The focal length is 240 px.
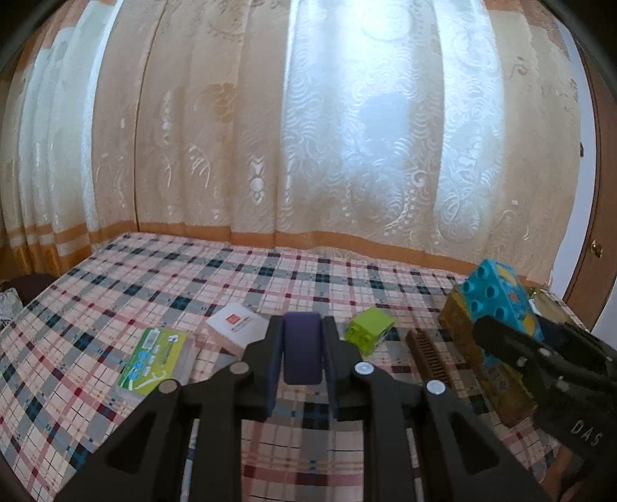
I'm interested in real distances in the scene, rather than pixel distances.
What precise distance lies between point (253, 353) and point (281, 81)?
1.185 ft

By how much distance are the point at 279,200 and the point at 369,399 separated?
35.1 centimetres

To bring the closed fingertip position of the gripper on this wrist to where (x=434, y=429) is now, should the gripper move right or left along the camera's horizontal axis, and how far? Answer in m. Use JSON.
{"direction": "right", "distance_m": 0.039}

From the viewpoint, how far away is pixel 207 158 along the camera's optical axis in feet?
1.17

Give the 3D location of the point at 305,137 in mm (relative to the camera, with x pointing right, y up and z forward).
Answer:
(6, 192, 322)

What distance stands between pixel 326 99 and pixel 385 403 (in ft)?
1.26

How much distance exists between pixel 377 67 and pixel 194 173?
0.37 metres

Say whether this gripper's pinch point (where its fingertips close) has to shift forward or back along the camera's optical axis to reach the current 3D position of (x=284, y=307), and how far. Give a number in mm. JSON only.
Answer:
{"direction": "forward", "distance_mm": 148}

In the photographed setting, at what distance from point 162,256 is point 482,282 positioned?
426 mm

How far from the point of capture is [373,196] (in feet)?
1.25

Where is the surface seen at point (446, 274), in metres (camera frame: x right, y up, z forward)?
(0.286, -0.021, 0.405)

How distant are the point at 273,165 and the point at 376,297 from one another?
0.25m

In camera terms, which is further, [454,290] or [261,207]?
[261,207]

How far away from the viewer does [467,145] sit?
29.7 cm

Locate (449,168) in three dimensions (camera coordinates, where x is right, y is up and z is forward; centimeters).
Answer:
(25.7, 16.6, 32.9)

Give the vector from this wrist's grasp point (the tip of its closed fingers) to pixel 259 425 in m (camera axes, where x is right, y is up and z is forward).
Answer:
(-0.031, -0.084, 0.013)

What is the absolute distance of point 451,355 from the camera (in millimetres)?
221

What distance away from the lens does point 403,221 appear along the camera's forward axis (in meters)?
0.38

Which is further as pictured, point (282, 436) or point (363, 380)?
point (282, 436)

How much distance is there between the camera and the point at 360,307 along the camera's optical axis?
29.6cm

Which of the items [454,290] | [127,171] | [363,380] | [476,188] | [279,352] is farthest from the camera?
[127,171]

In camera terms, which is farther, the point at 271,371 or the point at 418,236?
the point at 418,236

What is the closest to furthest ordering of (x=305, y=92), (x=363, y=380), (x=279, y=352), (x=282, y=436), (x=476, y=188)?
(x=363, y=380) → (x=279, y=352) → (x=282, y=436) → (x=305, y=92) → (x=476, y=188)

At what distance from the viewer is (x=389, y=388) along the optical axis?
6.7 centimetres

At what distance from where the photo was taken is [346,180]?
15.15 inches

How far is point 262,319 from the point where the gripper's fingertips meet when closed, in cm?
9.2

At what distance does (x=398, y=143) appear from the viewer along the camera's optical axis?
1.050 feet
